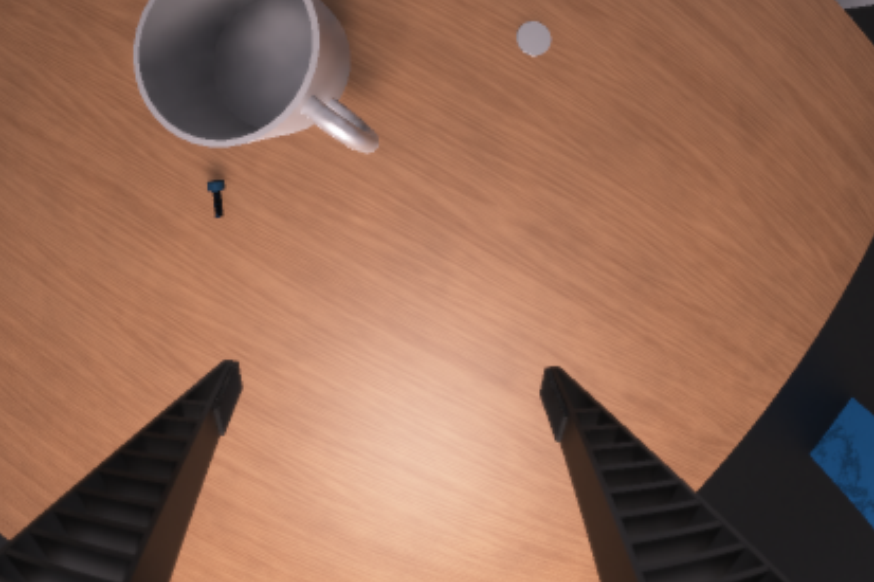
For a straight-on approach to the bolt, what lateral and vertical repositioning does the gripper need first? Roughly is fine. 0.11 m to the left, 0.00 m up
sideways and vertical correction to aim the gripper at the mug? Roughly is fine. 0.09 m to the left, 0.09 m up
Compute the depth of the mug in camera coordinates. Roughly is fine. 0.29 m
